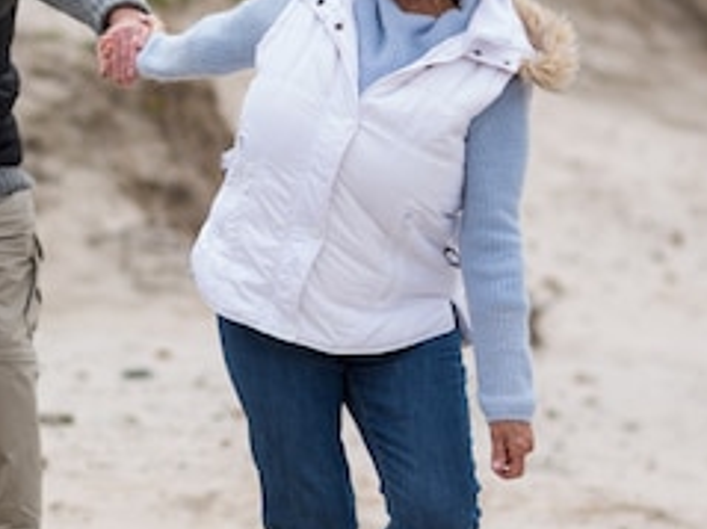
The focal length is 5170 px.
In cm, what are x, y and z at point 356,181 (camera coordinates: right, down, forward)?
(1, -16, 972)

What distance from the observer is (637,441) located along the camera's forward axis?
63.9 feet

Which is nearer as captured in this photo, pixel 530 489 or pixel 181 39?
pixel 181 39

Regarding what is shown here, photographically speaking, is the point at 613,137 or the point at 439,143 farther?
the point at 613,137

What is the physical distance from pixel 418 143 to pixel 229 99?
52.8 ft

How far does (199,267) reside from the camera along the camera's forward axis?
10222 millimetres

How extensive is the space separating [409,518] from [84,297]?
1209 cm

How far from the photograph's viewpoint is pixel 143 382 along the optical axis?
1936cm

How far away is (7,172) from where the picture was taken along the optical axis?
12070 mm

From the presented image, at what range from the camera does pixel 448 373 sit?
1007cm

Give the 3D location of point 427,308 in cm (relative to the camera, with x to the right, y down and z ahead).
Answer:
(14, 9, 999)

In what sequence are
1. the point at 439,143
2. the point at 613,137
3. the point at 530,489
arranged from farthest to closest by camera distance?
the point at 613,137, the point at 530,489, the point at 439,143

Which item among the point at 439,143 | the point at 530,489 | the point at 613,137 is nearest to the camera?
the point at 439,143

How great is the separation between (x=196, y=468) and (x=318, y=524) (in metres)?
6.83

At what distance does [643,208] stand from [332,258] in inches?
747

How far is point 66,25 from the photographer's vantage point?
80.2ft

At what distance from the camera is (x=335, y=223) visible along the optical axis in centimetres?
977

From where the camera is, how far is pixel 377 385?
10.1m

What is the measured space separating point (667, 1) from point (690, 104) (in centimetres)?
182

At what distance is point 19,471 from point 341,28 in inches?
105

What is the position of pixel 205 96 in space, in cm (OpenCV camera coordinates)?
(-70, -80, 2453)

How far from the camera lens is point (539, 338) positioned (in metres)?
22.9
